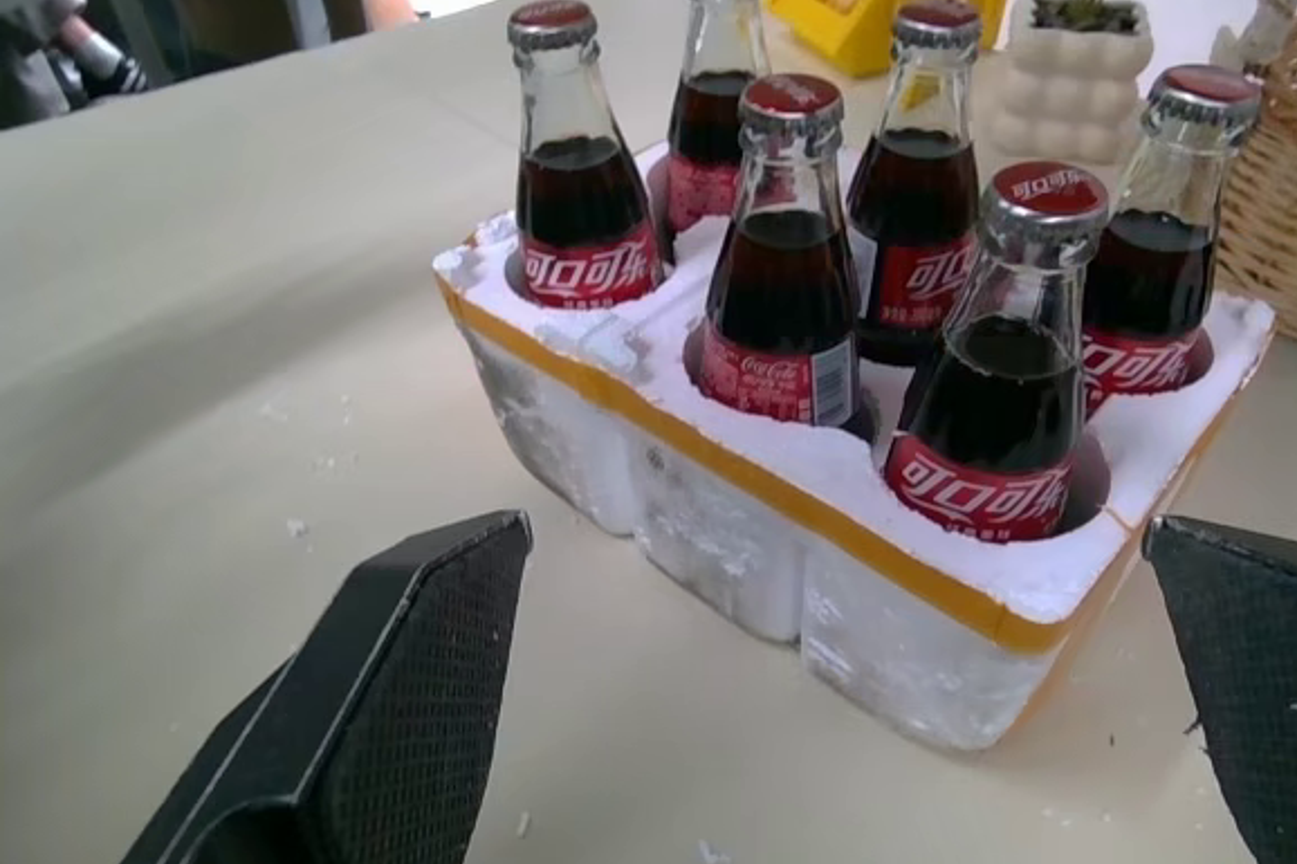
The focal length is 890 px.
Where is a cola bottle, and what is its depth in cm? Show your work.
Position in the image: (979, 458)
Endpoints: (960, 530), (1079, 172)
Size in pixels = √((1079 − 960)² + (530 − 172)²) = 377 px
True size ≈ 9.1 cm
Distance = focal length × true size / size in pixels = 890 × 9.1 / 377 = 21.5 cm
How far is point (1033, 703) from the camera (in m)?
0.265
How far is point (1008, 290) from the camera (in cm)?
20.4
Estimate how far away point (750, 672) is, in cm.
30.8
